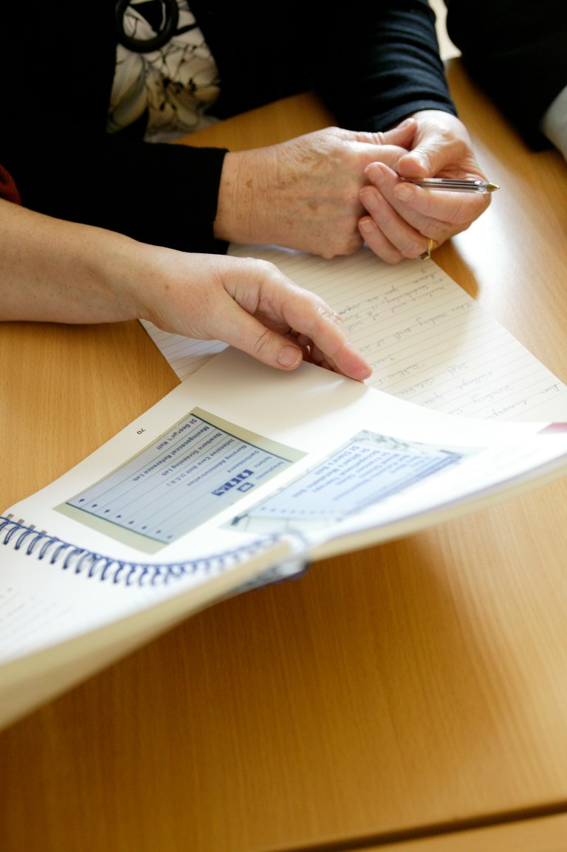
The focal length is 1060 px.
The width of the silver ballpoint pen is 10 mm.
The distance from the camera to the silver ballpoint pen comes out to 741 mm.
